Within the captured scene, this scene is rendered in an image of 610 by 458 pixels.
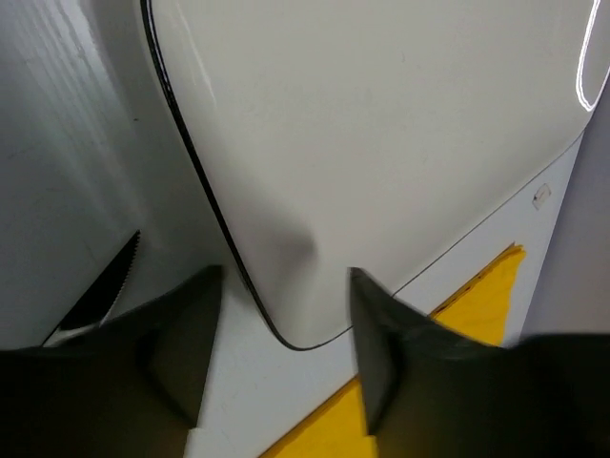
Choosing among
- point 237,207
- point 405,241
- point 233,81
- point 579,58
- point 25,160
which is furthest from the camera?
point 579,58

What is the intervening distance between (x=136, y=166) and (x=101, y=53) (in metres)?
0.032

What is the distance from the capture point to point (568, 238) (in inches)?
15.06

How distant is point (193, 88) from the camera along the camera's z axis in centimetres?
11.7

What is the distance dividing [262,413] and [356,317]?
0.400 feet

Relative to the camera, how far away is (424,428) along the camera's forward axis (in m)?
0.064

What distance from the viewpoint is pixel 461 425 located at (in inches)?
2.06

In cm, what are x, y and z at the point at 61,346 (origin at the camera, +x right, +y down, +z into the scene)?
(-4.5, 2.2, 7.1)

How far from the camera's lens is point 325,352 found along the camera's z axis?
22.4cm

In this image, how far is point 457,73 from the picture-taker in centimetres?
18.8

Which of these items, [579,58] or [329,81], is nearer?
[329,81]

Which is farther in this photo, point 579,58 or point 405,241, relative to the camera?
point 579,58

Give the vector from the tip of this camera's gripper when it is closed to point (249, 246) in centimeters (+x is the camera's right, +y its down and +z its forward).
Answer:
(-1.5, -1.1, 0.7)

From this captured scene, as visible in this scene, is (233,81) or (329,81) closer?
(233,81)

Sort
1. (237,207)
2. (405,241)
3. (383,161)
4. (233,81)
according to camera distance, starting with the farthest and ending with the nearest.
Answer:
(405,241) → (383,161) → (237,207) → (233,81)

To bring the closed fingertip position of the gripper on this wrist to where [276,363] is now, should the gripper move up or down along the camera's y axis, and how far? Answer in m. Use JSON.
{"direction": "down", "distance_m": 0.053}

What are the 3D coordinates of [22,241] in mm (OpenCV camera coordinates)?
(-79, 3, 107)

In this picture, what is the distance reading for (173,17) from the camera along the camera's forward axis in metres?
0.105

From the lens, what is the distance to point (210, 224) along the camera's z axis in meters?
0.141

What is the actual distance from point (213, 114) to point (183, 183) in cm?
2.5

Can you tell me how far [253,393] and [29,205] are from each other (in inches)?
5.67

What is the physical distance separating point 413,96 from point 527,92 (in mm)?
113

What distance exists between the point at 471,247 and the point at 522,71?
0.124 m

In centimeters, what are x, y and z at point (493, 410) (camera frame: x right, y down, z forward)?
(2.3, 2.1, 4.4)

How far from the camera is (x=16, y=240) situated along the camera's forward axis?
0.347 feet

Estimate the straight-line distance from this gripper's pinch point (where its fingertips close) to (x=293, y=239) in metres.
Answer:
0.024

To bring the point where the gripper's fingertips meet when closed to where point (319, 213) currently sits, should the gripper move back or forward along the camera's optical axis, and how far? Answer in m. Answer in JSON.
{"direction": "forward", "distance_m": 0.023}
